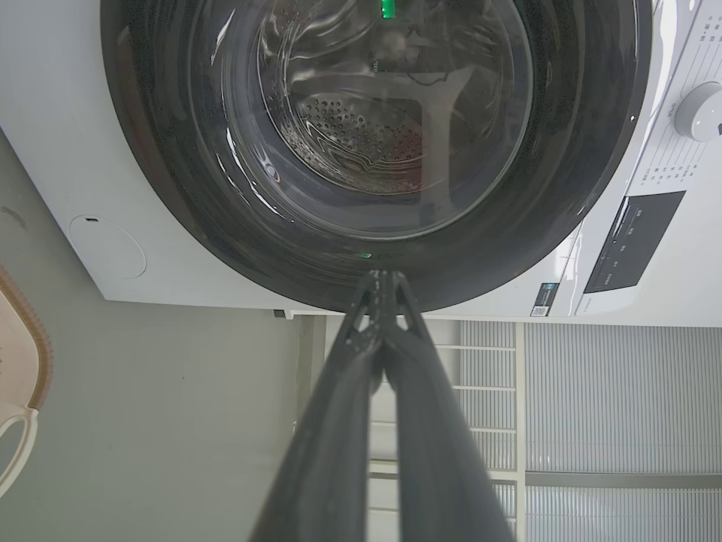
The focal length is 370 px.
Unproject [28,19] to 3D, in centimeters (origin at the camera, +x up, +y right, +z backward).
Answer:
(26.0, -34.6, -37.5)

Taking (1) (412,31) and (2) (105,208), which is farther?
(2) (105,208)

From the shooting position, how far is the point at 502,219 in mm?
414

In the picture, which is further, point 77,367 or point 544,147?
point 77,367

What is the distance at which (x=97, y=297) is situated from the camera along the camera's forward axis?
0.664 meters

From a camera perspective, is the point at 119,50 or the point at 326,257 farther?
the point at 326,257

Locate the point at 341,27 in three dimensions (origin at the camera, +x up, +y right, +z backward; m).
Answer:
(0.261, -0.022, -0.385)

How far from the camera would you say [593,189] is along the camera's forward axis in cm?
35.5

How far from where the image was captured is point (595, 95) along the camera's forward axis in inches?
12.15

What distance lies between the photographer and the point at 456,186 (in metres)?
0.432

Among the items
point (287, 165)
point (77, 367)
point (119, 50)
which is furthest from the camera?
point (77, 367)

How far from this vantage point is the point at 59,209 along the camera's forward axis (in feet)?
1.750

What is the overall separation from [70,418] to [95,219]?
1.087 ft

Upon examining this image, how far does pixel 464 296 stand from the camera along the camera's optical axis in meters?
0.460

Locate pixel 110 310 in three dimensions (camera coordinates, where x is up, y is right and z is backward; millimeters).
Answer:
(-71, -451, -691)

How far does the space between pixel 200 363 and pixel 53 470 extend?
0.428 meters

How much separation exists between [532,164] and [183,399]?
3.037 feet

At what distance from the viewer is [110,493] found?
0.694 m

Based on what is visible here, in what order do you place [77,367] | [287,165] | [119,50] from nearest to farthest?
[119,50] < [287,165] < [77,367]

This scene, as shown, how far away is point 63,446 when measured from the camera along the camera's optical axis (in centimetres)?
60.0

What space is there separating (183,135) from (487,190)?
0.334 meters

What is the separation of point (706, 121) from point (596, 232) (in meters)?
0.164

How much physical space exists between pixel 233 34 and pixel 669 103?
0.452 metres
